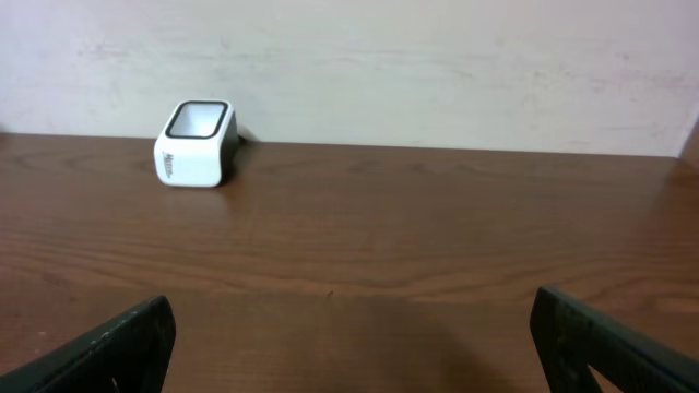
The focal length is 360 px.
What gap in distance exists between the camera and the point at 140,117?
59.8cm

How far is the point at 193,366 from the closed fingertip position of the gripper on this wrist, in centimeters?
21.7

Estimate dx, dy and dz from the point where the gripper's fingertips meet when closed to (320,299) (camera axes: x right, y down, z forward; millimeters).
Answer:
(-23, 58, 221)

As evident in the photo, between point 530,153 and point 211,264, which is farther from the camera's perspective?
point 530,153

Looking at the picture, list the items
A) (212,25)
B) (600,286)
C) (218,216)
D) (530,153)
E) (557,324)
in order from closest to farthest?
(557,324)
(600,286)
(218,216)
(212,25)
(530,153)

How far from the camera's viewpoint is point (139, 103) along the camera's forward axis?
585 millimetres

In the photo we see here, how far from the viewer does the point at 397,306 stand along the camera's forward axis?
31.1cm

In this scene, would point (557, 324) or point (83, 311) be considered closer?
point (557, 324)

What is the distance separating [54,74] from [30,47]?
0.045 m

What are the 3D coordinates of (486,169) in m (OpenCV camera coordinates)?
(0.215, -0.039, 0.543)

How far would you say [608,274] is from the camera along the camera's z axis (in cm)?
34.9

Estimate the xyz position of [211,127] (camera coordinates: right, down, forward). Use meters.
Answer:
(-0.183, -0.092, 0.479)

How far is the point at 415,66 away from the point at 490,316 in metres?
0.381

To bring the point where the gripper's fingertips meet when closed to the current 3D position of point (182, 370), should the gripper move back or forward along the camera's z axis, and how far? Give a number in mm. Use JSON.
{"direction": "forward", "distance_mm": 160}

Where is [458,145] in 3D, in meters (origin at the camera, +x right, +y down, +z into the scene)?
(0.190, -0.084, 0.602)

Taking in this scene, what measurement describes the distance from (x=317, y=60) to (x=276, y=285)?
1.173ft

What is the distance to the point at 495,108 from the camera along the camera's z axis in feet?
1.857

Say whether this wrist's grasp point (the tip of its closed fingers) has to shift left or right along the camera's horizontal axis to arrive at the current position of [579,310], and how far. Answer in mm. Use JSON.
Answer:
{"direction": "right", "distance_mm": 54}

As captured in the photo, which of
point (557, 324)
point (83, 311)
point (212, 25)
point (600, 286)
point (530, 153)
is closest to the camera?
point (557, 324)

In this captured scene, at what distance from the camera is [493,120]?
1.892 feet

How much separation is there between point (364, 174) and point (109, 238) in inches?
12.83

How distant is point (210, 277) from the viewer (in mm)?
336

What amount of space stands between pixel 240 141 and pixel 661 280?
587mm

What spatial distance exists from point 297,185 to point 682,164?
622mm

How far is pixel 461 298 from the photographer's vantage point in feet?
1.049

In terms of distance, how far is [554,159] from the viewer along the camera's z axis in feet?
1.888

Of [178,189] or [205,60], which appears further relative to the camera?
[205,60]
